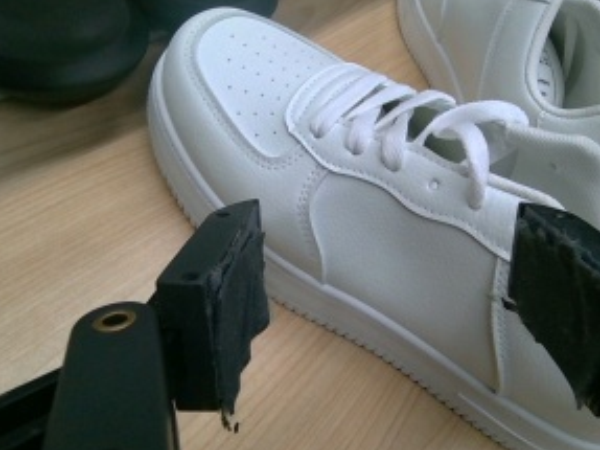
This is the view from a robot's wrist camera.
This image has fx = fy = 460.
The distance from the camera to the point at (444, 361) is eighteen centimetres.
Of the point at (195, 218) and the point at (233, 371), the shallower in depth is the point at (233, 371).
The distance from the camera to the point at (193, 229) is twenty-two centimetres.
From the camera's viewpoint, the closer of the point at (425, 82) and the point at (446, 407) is the point at (446, 407).
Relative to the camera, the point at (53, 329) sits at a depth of eighteen centimetres.
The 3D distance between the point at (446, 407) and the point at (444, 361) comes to four centimetres.
